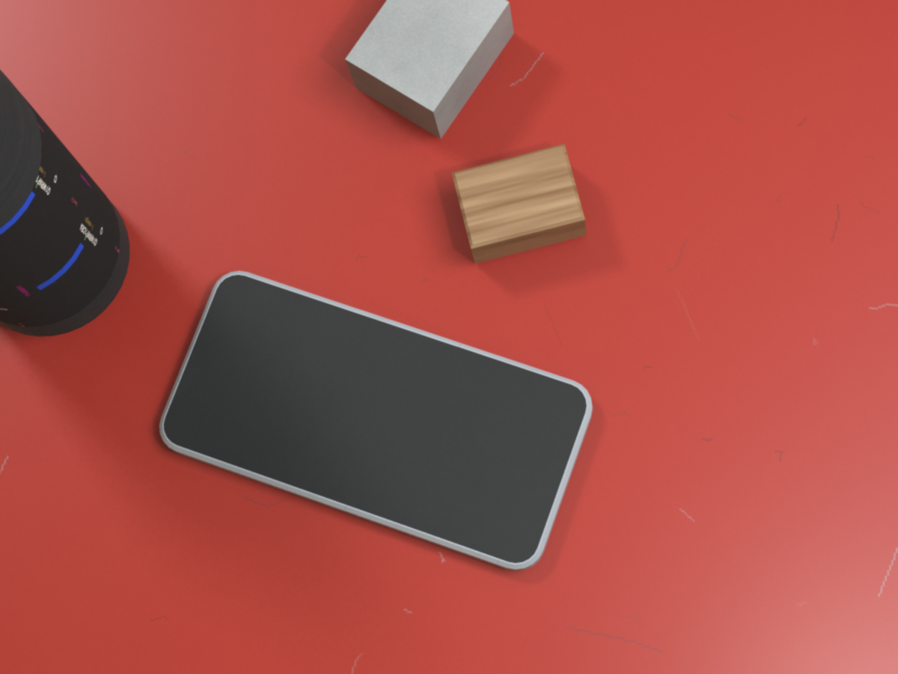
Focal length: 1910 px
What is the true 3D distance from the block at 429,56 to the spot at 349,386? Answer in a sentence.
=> My estimate is 5.0 inches.
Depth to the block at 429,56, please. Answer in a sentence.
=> The depth is 28.2 inches.
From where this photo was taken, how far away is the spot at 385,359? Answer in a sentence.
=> The depth is 27.9 inches.
